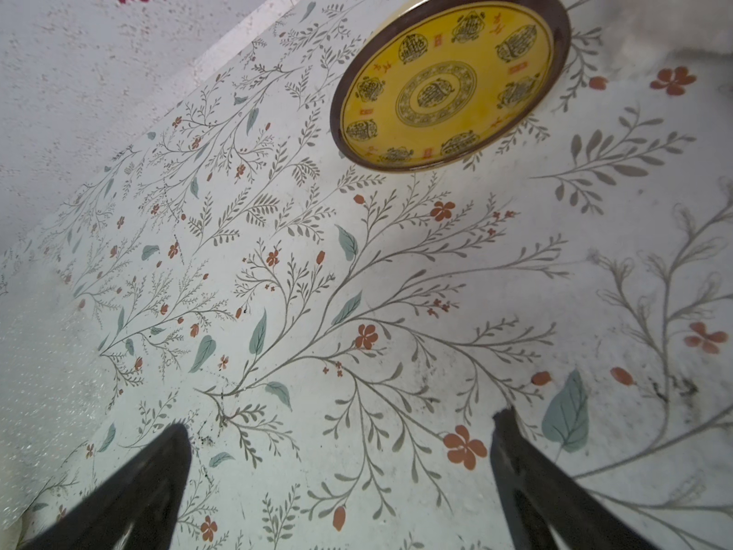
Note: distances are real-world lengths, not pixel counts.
The distance from the spot at pixel <316, 405> to the spot at pixel <172, 109> is 45.1cm.
The distance from the spot at pixel <406, 520> to the spot at pixel <8, 227> is 85.5cm.
The distance from the spot at pixel <243, 115> to the spot at pixel <172, 188> is 12.0cm.
The spot at pixel <316, 405> lies at roughly 20.0cm from the camera.
The distance from the camera to the spot at pixel <8, 227> is 55.0cm.
The estimated depth of the spot at pixel <406, 520> from the camera is 16.3cm.
From the lens, the spot at pixel <172, 109> is about 42.1cm away.
